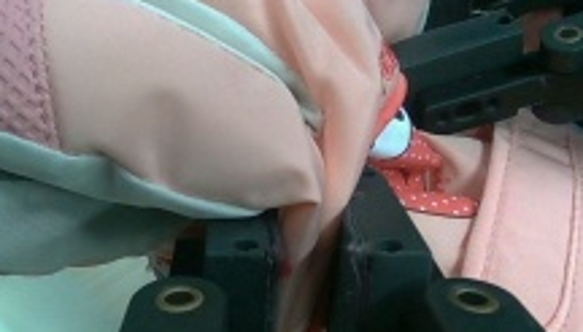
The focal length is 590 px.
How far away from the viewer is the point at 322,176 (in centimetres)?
8.6

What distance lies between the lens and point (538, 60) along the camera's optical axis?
0.126m

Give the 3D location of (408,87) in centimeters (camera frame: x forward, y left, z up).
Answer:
(12.2, -2.3, 1.6)

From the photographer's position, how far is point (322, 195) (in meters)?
0.086

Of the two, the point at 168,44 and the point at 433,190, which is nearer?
the point at 168,44

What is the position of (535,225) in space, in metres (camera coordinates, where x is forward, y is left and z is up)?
(0.112, -0.045, -0.011)

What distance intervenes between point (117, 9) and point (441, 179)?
71 mm

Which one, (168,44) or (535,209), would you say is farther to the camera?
(535,209)

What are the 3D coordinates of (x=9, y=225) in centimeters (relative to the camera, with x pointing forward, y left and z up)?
(7.7, 3.9, -0.8)

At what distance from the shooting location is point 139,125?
0.072m

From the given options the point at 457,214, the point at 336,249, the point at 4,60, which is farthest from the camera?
the point at 457,214

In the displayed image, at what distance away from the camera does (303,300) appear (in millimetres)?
93

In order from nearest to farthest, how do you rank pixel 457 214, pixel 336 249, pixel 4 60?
pixel 4 60 → pixel 336 249 → pixel 457 214

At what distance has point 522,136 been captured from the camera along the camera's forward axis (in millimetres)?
131

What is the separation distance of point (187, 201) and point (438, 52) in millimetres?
69

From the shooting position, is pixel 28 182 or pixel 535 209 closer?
pixel 28 182

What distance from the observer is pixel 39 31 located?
6.8 cm

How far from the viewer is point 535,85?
0.125 metres

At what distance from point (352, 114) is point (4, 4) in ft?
0.162

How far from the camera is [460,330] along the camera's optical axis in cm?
6.3

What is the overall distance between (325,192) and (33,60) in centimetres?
4.3

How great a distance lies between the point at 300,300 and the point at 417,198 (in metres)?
0.032
